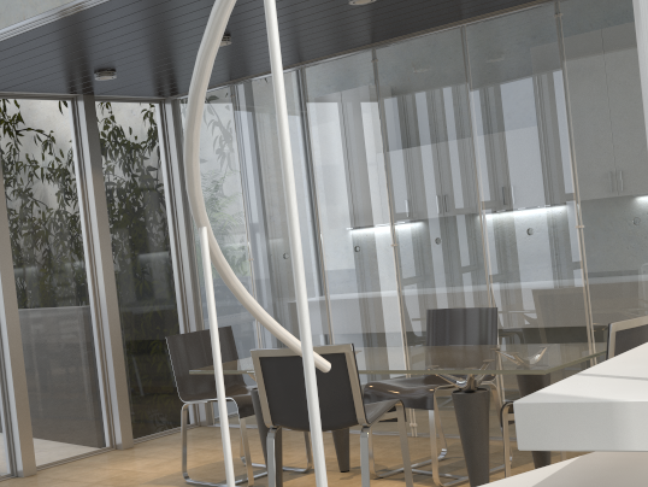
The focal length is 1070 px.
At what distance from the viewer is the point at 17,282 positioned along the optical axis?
7448 mm

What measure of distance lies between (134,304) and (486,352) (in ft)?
11.5

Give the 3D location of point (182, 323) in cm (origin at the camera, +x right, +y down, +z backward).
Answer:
(-116, 66, -869)

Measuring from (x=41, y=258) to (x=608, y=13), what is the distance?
4139 mm

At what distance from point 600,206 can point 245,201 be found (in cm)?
281

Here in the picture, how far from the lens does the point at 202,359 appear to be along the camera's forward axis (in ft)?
22.2

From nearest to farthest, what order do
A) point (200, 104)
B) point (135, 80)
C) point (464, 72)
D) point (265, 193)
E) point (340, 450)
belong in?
point (200, 104), point (340, 450), point (464, 72), point (135, 80), point (265, 193)

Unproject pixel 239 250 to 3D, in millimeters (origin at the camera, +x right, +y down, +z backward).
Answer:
(-662, 52, -8285)

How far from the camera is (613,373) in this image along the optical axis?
146cm

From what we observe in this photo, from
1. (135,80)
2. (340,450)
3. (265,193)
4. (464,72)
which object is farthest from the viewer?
(265,193)

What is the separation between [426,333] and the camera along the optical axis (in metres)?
6.62

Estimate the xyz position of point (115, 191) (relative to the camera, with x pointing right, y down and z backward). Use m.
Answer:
(-1.63, -0.41, -8.24)

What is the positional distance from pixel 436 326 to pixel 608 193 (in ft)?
4.14

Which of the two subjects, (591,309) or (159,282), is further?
(159,282)

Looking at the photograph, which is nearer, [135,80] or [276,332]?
[276,332]

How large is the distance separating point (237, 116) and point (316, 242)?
46.7 inches

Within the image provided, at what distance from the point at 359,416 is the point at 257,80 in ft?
12.1

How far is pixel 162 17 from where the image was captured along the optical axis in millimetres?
5707

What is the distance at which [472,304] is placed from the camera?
709 cm

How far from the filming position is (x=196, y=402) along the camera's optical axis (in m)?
6.44

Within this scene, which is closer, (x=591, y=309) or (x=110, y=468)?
(x=591, y=309)

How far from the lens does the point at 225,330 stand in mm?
6939

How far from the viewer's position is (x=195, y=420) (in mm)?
8708
